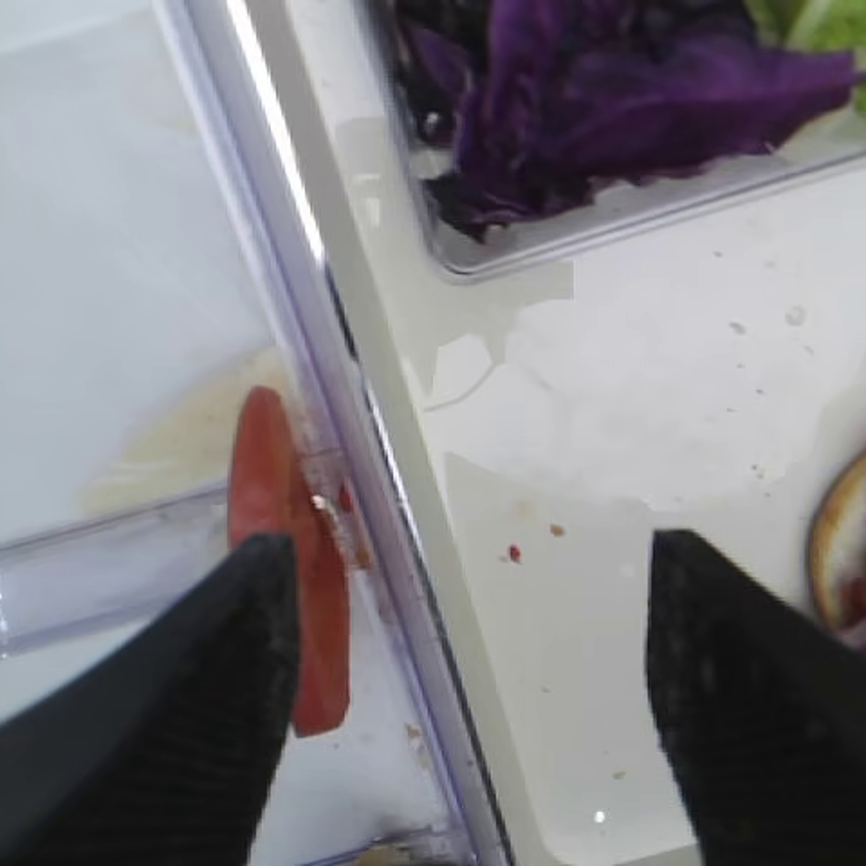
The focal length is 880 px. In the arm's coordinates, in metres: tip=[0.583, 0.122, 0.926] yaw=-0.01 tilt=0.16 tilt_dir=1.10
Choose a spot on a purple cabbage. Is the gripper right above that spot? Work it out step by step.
Purple cabbage: at (558, 100)
Going straight down, the gripper lands at: (432, 377)
Offset right in the picture ~ 0.029 m
Offset up in the picture ~ 0.074 m
Picture right, in the arm's axes = (cos(yaw), sin(yaw)) = (cos(-0.01), sin(-0.01)) = (1.000, -0.010)
Picture up, in the arm's axes = (-sin(yaw), cos(yaw)) = (0.010, 1.000)
Move = offset right * picture right + offset up * picture up = 0.029 * (1.000, -0.010) + 0.074 * (0.010, 1.000) = (0.030, 0.074) m
Goal = tip + move = (0.583, 0.122) + (0.030, 0.074) = (0.613, 0.196) m
Distance to move = sqrt(0.030**2 + 0.074**2) = 0.080 m
Lined up (within 0.02 m)? 0.080 >= 0.02, so no
